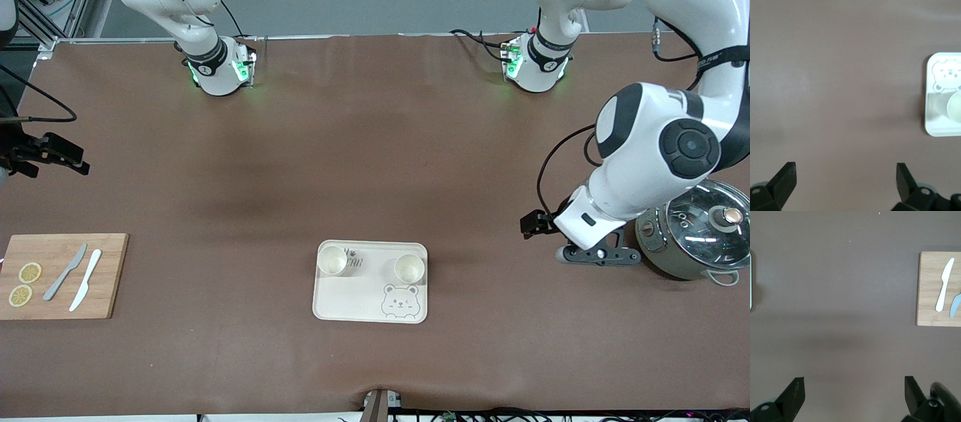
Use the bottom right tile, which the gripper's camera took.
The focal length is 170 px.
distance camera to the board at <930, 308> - 54.1 centimeters.
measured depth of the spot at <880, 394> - 60.4 centimeters.
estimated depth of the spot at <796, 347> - 60.9 centimeters.
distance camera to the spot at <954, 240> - 52.1 centimeters.
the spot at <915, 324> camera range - 56.5 centimeters.
